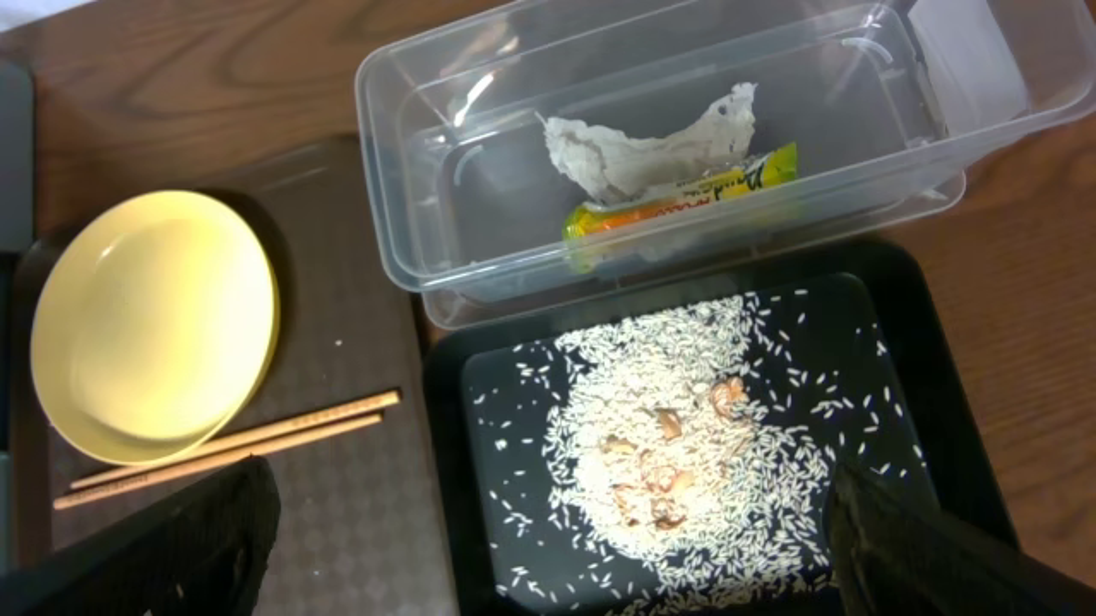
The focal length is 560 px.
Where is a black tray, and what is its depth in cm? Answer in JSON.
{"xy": [865, 267], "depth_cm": 31.6}
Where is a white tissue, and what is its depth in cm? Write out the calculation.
Location: (613, 165)
Edges: (555, 165), (752, 130)
Apparent size = √((752 − 555)² + (165 − 130)²) = 200 px
Physical size ≈ 11.7 cm
Distance = focal length × physical size ÷ apparent size = 560 × 11.7 ÷ 200 = 32.8 cm
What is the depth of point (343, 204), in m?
0.386
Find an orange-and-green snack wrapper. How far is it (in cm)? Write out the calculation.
Location: (774, 170)
Edges: (564, 228), (796, 161)
Apparent size = √((796 − 564)² + (228 − 161)²) = 241 px
Physical size ≈ 13.6 cm
Distance = focal length × physical size ÷ apparent size = 560 × 13.6 ÷ 241 = 31.6 cm
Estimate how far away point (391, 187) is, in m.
0.280
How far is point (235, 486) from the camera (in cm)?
8.4
